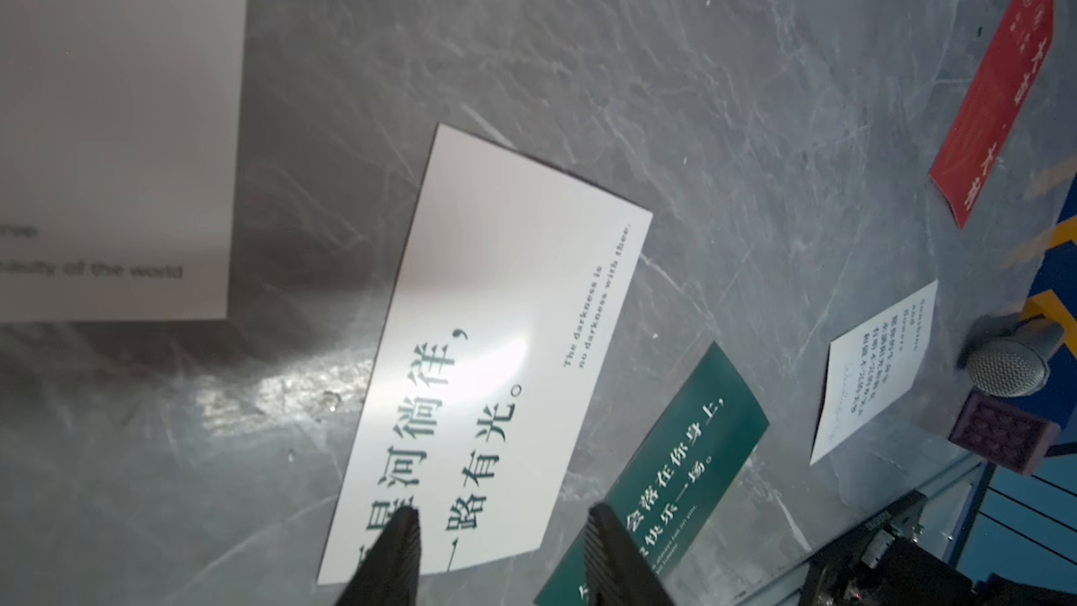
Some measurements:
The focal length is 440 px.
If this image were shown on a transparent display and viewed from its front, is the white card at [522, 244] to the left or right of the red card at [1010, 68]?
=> left
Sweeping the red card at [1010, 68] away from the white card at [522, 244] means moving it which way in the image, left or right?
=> right
